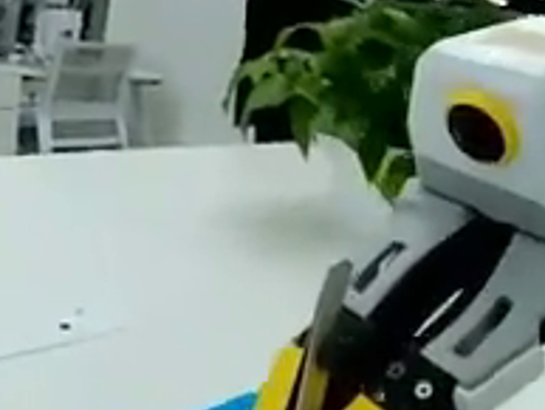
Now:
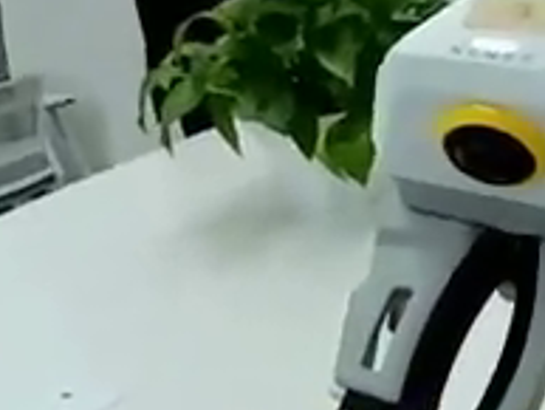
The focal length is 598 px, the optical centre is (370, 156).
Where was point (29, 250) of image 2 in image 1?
[80, 188]
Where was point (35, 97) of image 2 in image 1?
[123, 67]
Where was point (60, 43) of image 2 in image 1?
[160, 25]
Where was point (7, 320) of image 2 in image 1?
[43, 236]
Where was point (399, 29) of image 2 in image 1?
hidden
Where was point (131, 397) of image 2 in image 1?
[139, 329]
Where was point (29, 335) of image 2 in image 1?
[61, 253]
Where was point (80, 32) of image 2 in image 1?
[183, 21]
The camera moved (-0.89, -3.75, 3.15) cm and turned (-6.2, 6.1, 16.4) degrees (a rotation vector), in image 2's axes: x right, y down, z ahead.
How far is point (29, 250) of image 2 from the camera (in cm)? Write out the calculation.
Match in image 1: (80, 188)
Lens distortion: too large to triangulate
Depth ≈ 70.8 cm
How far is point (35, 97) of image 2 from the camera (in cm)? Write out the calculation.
Match in image 1: (123, 67)
Lens distortion: too large to triangulate
Depth ≈ 250.4 cm
